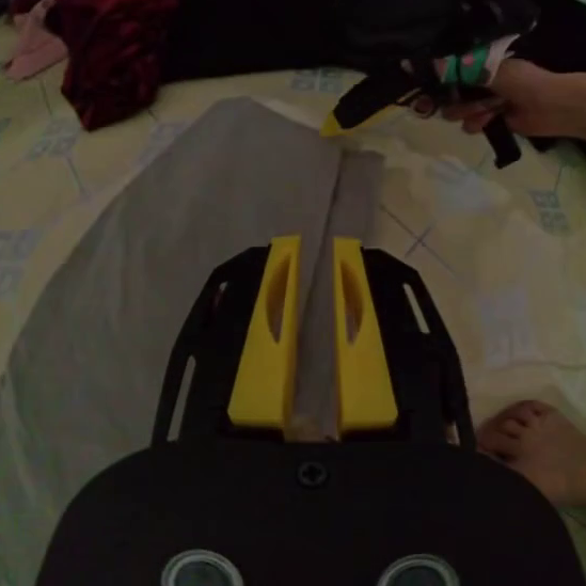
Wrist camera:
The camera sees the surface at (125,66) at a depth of 27.4 cm.
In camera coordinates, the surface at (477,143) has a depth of 34.6 cm.
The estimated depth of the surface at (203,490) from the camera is 5.0 cm.
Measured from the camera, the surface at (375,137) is 31.6 cm away.
